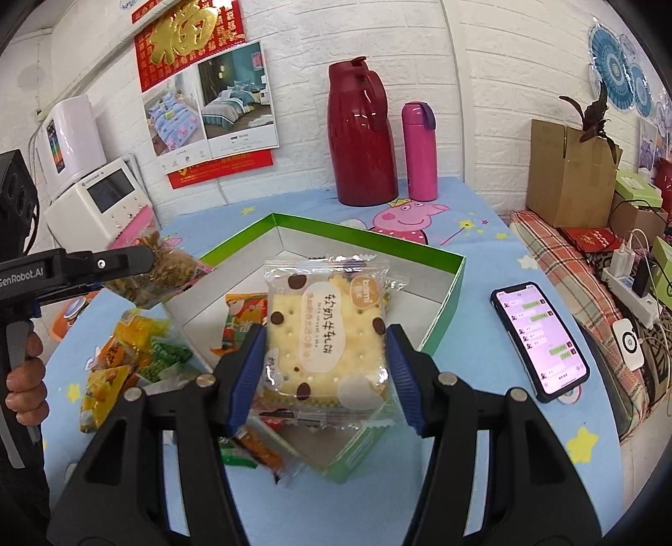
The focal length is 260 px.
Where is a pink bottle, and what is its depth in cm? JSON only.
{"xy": [418, 120], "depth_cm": 38.8}
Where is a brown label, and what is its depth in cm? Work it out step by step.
Location: (365, 294)
Edge pixels: (350, 292), (379, 292)
Apparent span = 379 − 350 = 29 px
Physical span ≈ 1.4 cm
Distance from the camera = focal length × physical span / apparent span = 260 × 1.4 / 29 = 12.6 cm
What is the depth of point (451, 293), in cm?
18.3
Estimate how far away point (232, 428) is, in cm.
6.1
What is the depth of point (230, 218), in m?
0.601
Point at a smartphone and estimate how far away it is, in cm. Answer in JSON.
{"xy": [530, 326], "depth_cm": 19.0}
